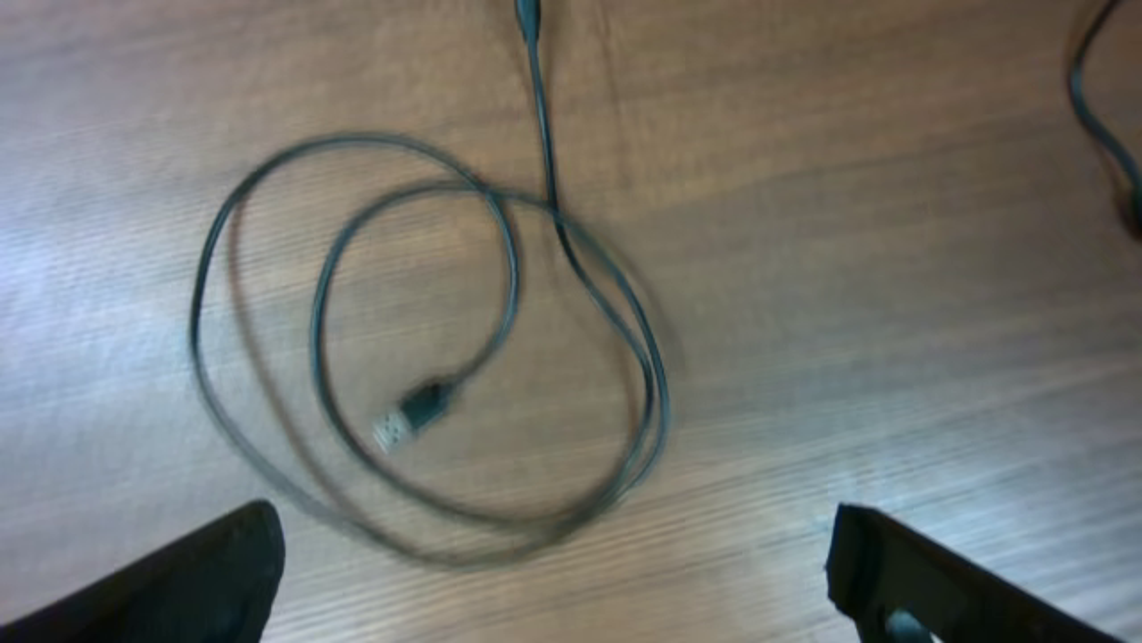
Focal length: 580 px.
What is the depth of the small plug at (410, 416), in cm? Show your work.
Physical size ≈ 4.0 cm
Edge pixels: (379, 443), (448, 384)
Apparent size = √((448 − 379)² + (443 − 384)²) = 91 px
Depth = focal length × physical size / apparent size = 580 × 4.0 / 91 = 25.5 cm
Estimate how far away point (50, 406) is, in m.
0.237
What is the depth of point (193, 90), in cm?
23.2
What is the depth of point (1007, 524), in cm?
27.1
